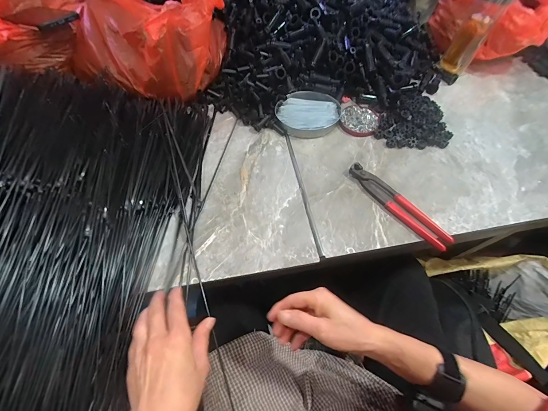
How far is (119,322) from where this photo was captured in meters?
0.349

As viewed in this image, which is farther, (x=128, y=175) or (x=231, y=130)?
(x=231, y=130)

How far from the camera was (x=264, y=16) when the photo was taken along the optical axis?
593mm

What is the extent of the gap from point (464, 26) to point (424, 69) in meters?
0.118

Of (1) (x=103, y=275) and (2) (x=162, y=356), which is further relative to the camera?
(1) (x=103, y=275)

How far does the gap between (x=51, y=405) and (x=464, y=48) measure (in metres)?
0.981

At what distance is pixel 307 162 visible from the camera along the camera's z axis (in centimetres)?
50.7

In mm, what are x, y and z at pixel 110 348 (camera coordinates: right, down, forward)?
(-205, 180, 333)

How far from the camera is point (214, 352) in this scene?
467 millimetres

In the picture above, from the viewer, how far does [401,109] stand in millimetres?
560

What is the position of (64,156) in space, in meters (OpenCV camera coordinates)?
(-0.322, -0.075, 0.406)

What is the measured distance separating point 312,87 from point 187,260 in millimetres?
423

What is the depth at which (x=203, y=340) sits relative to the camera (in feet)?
1.047

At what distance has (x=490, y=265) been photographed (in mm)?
614

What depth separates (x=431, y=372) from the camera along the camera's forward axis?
31.3 cm

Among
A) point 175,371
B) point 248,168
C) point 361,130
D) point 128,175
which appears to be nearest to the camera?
point 175,371

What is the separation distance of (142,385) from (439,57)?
0.857 metres

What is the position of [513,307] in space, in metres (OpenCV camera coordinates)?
(0.620, 0.264, 0.685)

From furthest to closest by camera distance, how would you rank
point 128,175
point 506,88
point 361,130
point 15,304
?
point 506,88, point 361,130, point 128,175, point 15,304

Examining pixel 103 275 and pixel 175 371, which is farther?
pixel 103 275

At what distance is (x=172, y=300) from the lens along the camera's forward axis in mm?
329

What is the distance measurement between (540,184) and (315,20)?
0.551 m

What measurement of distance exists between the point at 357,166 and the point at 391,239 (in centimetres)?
14.0
